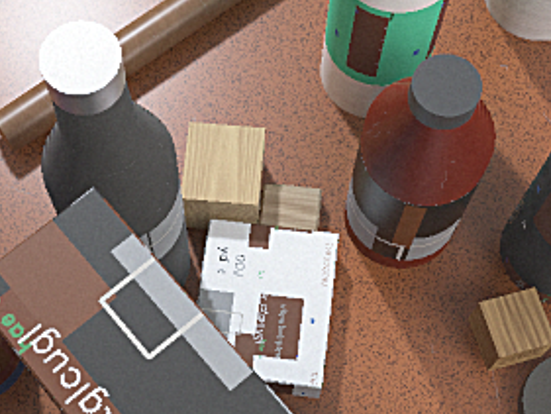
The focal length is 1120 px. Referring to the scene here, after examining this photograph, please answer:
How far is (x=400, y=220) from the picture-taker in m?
0.557

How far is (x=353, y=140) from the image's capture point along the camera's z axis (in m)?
0.650

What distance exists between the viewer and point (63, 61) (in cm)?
40.4

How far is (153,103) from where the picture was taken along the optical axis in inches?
25.82

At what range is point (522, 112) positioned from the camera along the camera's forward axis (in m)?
0.659

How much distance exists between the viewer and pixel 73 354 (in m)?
0.377
